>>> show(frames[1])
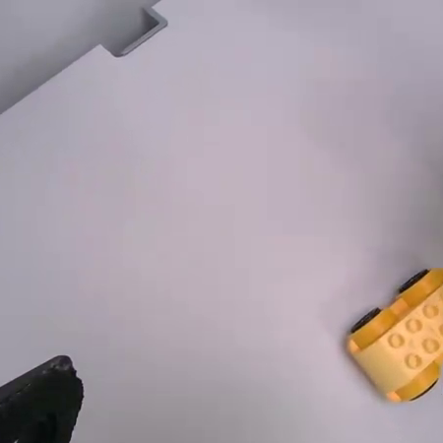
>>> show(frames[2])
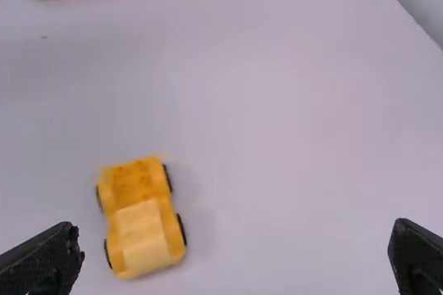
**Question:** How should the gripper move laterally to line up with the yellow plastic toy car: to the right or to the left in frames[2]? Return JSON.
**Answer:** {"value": "left"}

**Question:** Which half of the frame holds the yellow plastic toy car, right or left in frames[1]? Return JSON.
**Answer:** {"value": "right"}

